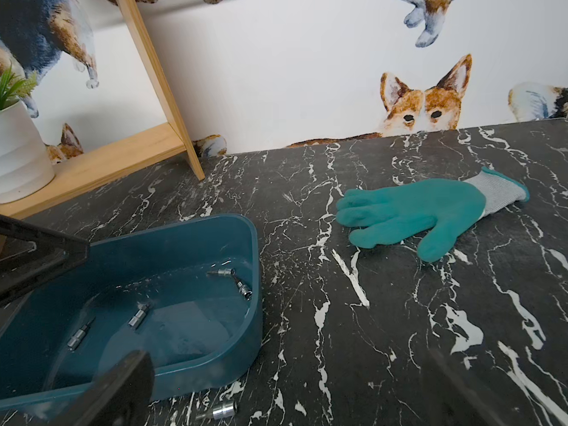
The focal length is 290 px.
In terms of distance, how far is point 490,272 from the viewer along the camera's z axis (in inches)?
11.31

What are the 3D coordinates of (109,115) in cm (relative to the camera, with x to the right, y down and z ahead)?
(-39.3, -20.6, 63.9)

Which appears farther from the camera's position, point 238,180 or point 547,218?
point 238,180

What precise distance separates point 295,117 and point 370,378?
455mm

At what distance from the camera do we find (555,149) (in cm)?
40.5

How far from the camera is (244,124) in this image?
599 mm

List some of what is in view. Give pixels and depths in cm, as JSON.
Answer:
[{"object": "worktop", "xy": [421, 295], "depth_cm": 28.4}]

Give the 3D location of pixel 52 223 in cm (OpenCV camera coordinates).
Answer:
(-42.6, 1.6, 53.2)

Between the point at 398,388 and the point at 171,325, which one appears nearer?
the point at 398,388

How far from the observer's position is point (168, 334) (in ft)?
1.01

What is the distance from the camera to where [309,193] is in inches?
17.51

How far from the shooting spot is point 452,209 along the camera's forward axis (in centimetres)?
33.2

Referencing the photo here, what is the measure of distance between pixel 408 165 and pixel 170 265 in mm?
373

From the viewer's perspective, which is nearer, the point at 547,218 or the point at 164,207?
the point at 547,218

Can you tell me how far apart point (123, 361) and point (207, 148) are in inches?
23.45

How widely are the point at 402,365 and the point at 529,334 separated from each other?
10.9 cm

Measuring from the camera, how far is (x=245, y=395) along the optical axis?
0.25m

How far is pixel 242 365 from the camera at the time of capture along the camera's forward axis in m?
0.24
